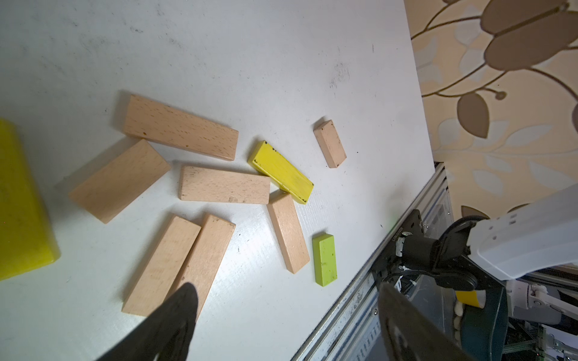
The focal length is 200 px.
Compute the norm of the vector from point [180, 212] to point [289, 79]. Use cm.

Close to 19.3 centimetres.

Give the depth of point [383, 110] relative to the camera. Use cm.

38.3 centimetres.

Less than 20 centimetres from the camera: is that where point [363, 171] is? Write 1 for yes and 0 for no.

0

